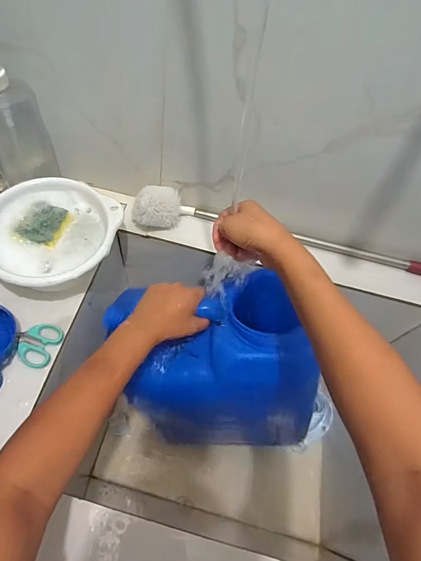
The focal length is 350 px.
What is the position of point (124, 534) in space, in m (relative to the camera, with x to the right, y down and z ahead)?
(-0.107, 0.307, 0.417)

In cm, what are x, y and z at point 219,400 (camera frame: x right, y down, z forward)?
(1.0, 19.6, 58.2)

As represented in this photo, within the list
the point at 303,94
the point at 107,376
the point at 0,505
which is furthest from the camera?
the point at 303,94

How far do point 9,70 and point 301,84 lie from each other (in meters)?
0.435

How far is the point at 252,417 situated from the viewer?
640 mm

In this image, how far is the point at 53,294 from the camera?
544mm

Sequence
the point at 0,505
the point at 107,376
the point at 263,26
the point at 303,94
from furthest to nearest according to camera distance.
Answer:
the point at 303,94
the point at 263,26
the point at 107,376
the point at 0,505

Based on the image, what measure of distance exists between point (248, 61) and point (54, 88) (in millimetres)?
315

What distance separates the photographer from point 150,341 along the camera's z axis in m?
0.430

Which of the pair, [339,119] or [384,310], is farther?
[384,310]

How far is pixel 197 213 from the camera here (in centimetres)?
66.6

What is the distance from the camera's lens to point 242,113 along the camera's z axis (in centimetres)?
50.4

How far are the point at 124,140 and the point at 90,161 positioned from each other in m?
0.077

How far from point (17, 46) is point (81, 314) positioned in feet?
1.373

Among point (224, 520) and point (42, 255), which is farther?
point (224, 520)

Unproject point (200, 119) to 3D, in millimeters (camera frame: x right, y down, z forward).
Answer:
(-20, -240, 526)

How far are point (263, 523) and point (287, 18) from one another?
0.919 m

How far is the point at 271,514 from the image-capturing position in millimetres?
807

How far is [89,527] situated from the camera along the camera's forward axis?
1.338ft

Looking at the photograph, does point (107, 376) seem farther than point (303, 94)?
No

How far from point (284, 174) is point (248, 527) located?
0.727 meters

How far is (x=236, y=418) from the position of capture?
0.634 metres

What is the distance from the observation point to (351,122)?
1.611 feet
